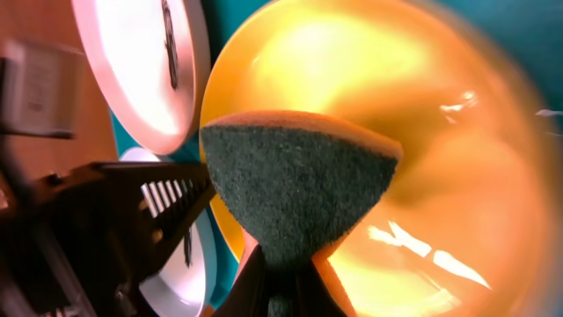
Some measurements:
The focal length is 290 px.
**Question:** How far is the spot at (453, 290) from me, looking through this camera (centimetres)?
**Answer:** 13 cm

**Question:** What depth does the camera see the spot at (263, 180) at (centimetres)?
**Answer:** 8 cm

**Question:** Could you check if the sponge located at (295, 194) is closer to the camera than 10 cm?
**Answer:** yes

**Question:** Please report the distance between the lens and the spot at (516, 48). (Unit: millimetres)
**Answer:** 97 mm

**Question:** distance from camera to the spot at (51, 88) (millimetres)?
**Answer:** 130 mm

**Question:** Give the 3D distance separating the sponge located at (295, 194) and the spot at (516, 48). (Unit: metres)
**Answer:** 0.09 m

